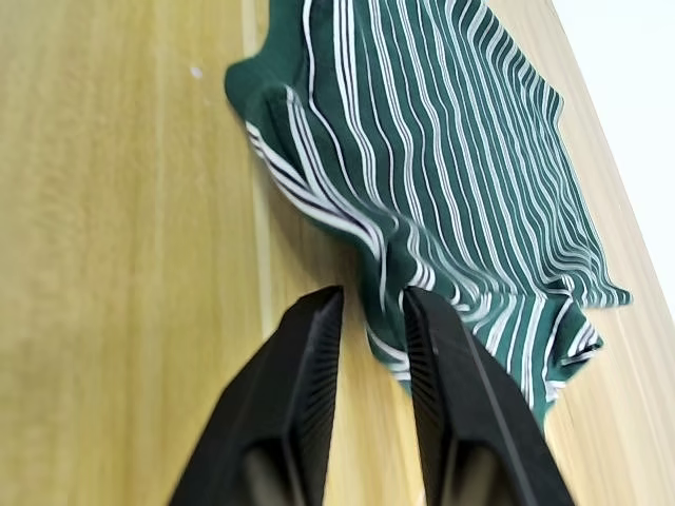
Which is farther away in this picture, the spot at <220, 185> or the spot at <514, 193>? spot at <514, 193>
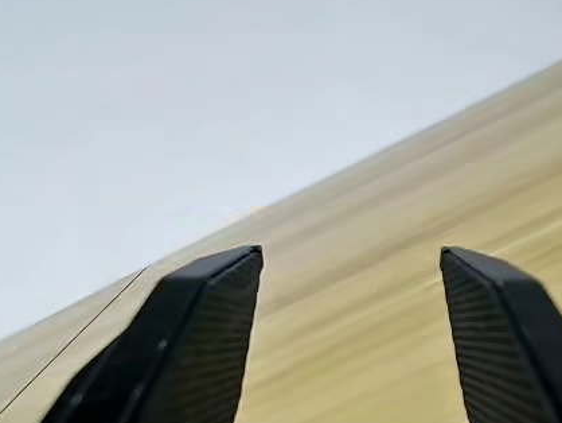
Which is farther away in this picture, the spot at <139, 14> or the spot at <23, 306>? spot at <23, 306>
